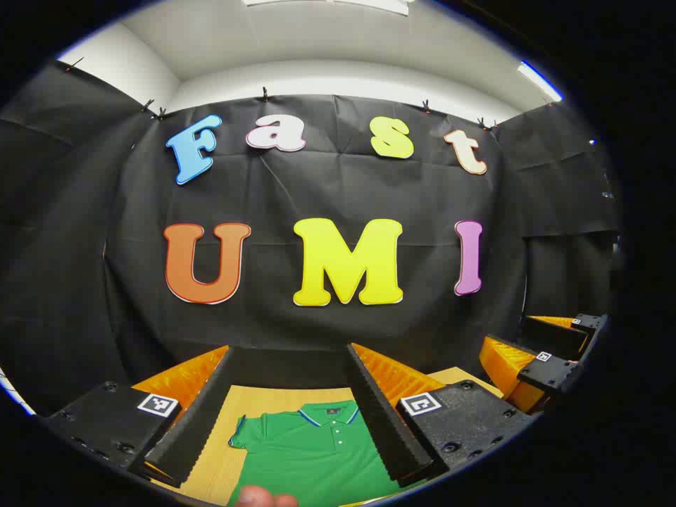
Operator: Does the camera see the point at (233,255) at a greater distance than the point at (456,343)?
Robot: No.
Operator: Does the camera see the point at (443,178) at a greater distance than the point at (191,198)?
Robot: Yes.
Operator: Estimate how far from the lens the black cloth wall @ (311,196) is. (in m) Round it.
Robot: Roughly 0.70 metres.
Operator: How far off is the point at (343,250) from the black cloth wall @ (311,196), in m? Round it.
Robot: Roughly 0.22 metres.
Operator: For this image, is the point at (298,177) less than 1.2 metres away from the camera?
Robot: Yes.
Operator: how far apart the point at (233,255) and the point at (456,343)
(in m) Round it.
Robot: Roughly 0.87 metres.
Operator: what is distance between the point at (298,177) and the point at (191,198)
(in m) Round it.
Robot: Roughly 0.38 metres.
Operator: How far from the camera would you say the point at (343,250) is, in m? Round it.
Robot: Roughly 0.67 metres.
